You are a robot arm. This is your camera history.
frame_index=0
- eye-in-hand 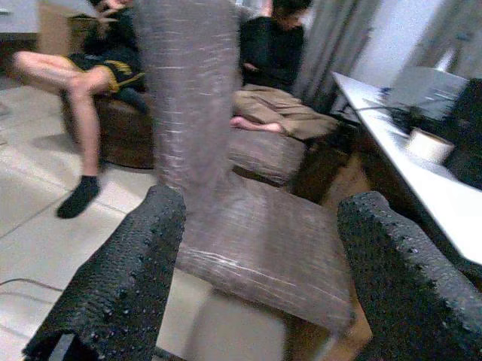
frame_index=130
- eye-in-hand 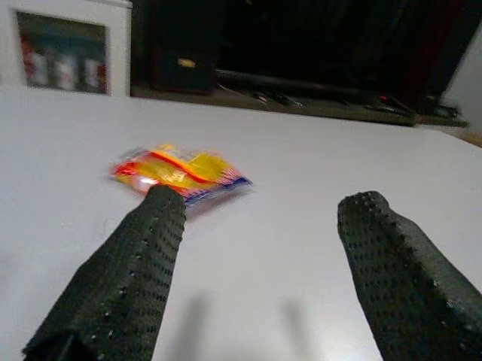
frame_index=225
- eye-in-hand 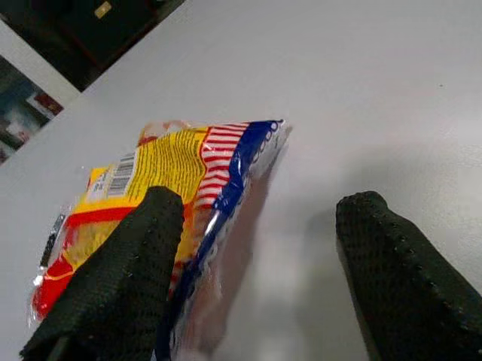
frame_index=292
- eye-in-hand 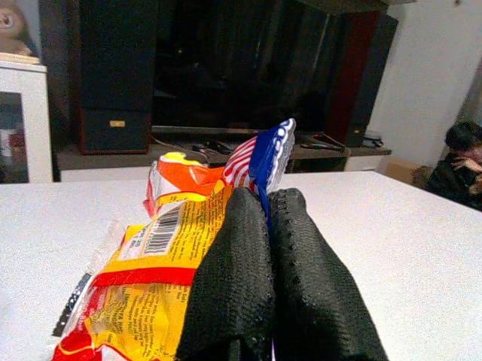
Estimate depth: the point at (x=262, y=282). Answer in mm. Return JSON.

{"value_mm": 60}

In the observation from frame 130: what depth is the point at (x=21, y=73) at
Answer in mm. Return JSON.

{"value_mm": 894}

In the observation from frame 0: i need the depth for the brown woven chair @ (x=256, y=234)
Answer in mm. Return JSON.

{"value_mm": 668}

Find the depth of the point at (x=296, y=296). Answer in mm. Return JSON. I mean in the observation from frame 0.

{"value_mm": 568}

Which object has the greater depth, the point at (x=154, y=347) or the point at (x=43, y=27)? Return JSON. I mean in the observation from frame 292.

{"value": "point at (x=43, y=27)"}

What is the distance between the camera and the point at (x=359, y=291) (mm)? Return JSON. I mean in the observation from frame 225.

{"value_mm": 83}

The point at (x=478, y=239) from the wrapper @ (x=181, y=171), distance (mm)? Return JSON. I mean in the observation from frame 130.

{"value_mm": 337}

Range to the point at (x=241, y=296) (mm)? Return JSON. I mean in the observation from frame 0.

{"value_mm": 591}

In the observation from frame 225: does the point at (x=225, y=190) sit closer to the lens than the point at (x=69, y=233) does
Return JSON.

{"value": true}

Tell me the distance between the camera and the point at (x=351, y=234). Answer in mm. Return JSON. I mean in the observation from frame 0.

{"value_mm": 96}

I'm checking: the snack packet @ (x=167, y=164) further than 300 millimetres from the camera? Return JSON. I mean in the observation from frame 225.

{"value": false}

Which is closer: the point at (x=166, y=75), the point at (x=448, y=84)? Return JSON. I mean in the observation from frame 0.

{"value": "point at (x=166, y=75)"}

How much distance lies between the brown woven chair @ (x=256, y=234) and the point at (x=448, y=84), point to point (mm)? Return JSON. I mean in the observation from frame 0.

{"value_mm": 695}

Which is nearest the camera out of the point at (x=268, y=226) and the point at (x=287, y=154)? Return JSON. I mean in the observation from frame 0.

{"value": "point at (x=268, y=226)"}

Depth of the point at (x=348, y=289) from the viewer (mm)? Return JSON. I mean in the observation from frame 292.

{"value_mm": 61}

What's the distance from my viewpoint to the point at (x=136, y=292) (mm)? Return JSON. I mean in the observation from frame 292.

{"value_mm": 124}

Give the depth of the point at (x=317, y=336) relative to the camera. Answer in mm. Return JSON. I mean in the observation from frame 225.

{"value_mm": 83}

